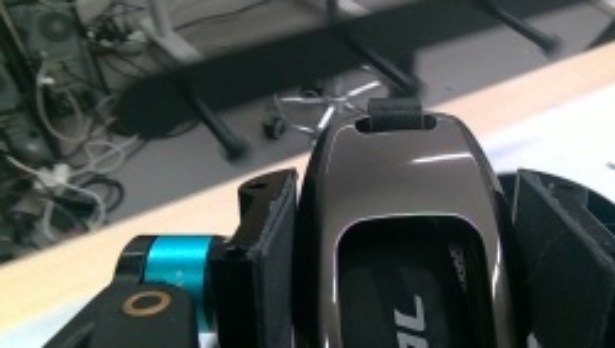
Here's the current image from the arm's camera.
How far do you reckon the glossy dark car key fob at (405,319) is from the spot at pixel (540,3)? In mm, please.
about 207 mm
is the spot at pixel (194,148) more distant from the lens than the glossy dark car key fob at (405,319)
yes
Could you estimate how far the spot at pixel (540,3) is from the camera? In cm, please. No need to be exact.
about 24 cm
